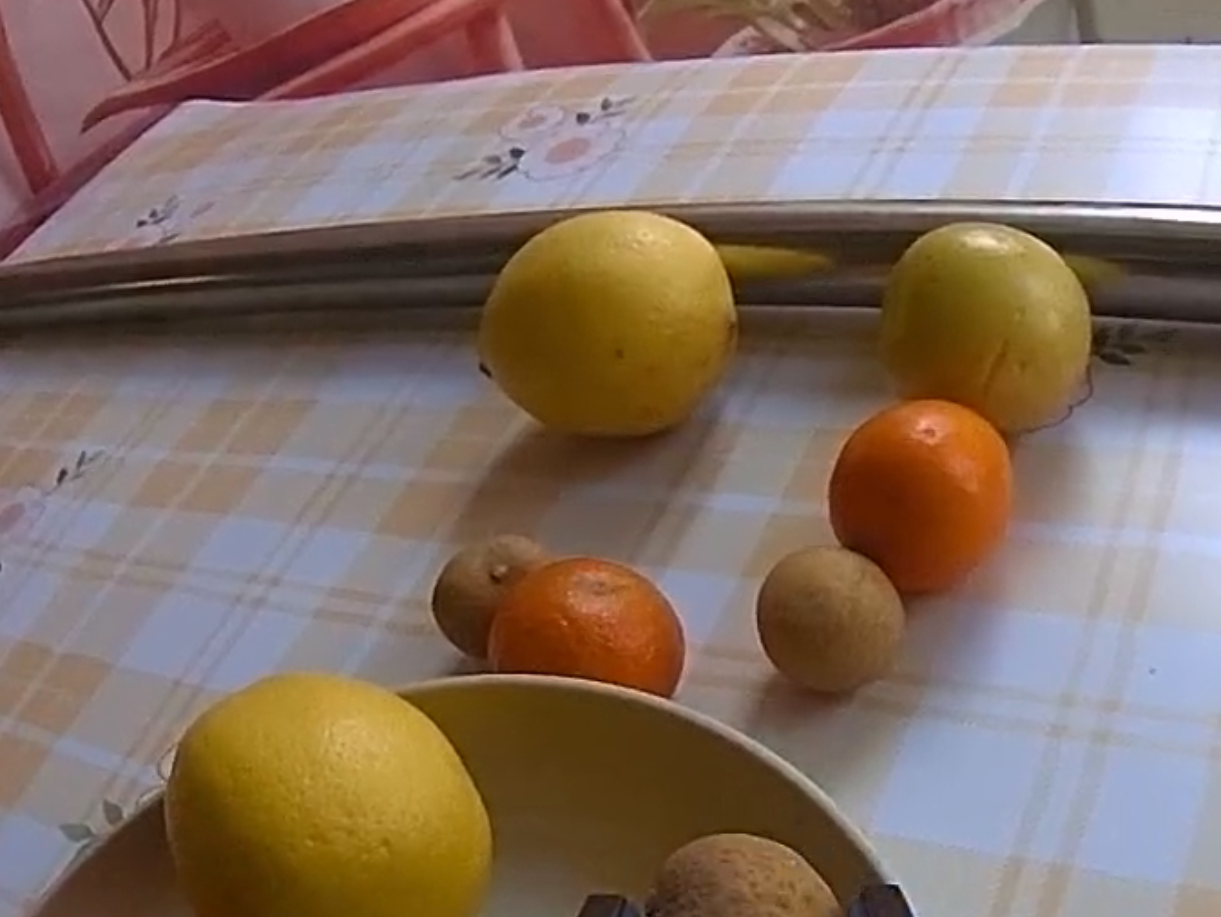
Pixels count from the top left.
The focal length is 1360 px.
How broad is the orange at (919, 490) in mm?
35 mm
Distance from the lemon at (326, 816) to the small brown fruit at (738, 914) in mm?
95 mm
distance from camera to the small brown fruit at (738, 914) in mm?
134 mm
